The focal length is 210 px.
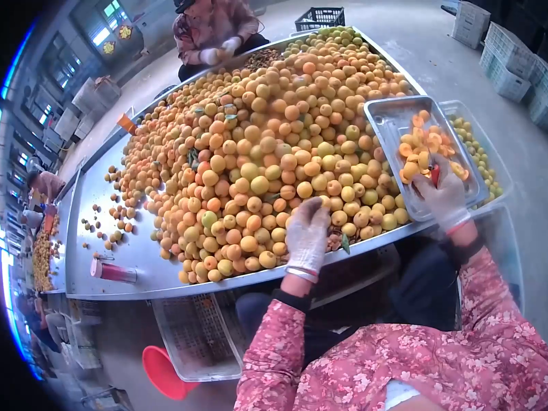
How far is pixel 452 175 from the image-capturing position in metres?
0.241

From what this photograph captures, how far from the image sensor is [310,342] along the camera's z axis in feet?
2.542

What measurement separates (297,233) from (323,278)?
1.416 feet

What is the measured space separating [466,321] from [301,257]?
0.351m

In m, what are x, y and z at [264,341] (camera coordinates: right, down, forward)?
(-0.023, 0.216, 0.285)

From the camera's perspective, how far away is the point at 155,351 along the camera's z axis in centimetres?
69.5

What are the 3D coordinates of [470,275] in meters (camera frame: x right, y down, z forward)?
(0.319, 0.125, 0.221)

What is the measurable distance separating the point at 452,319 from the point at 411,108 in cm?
60.4

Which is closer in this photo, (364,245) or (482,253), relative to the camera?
(482,253)

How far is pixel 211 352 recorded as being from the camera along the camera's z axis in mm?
872

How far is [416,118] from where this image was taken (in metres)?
0.462

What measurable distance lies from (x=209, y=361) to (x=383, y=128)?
1.206 metres

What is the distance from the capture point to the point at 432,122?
0.458m

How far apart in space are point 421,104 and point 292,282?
613mm

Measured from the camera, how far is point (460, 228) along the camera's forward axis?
232 mm

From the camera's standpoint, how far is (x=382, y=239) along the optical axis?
0.423 metres

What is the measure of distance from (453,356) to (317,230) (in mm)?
295

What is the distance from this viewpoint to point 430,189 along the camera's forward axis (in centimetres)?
27.1

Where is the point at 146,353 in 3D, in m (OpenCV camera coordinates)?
(-0.648, 0.700, 0.684)
